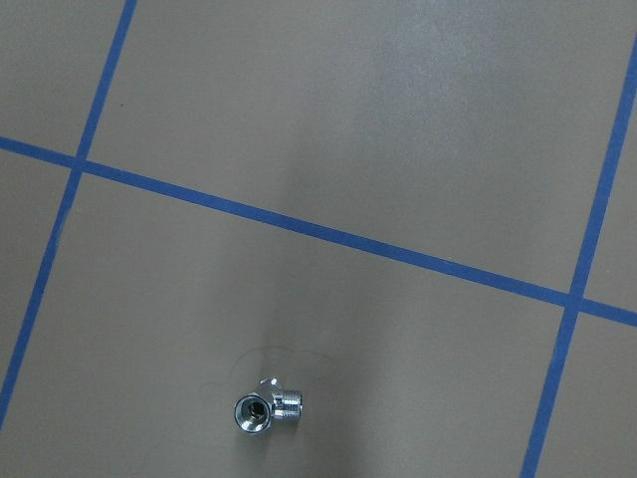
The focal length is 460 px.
**Could you check if the spot at pixel column 123, row 41 is closer to the camera than 0.5 metres?
[1] No [2] Yes**
2

**From the camera, how far is the spot at pixel column 355, row 156?
[1] 0.217 metres [2] 0.361 metres**
2

**More than 0.24 metres between the camera and the spot at pixel column 321, row 440?
[1] No [2] Yes**
2

**For this image, determine the depth of the spot at pixel column 633, row 148.
[1] 0.107 metres [2] 0.342 metres [3] 0.060 metres [4] 0.192 metres**
2

**How far are the spot at pixel column 427, row 280 and the spot at pixel column 421, row 133 from each other?
[1] 0.114 metres [2] 0.054 metres**
1

**Compute the depth of the spot at pixel column 589, row 171 in camera coordinates.
[1] 0.344 metres [2] 0.177 metres [3] 0.670 metres**
1

